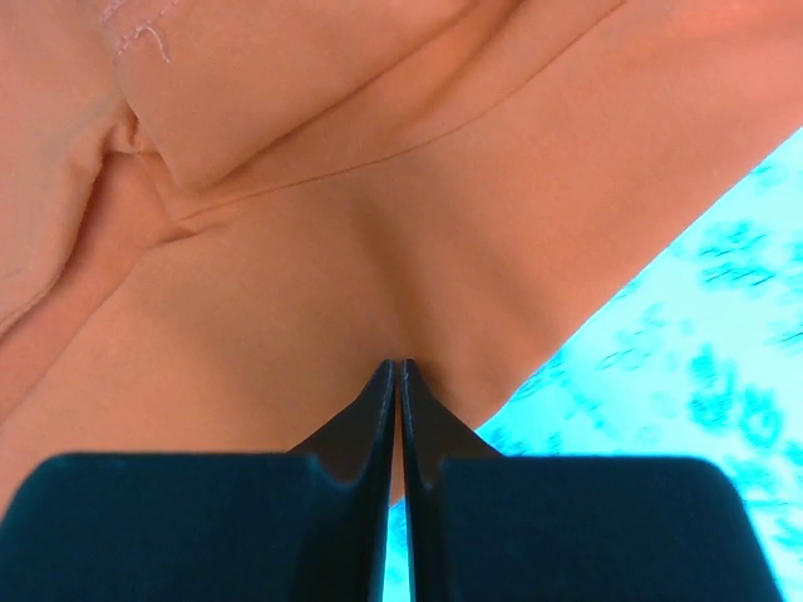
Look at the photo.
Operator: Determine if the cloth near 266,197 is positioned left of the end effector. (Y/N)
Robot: Y
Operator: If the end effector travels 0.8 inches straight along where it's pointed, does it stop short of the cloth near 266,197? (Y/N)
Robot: Y
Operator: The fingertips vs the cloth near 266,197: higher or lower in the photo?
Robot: lower
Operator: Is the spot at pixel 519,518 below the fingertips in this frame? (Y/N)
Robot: Y
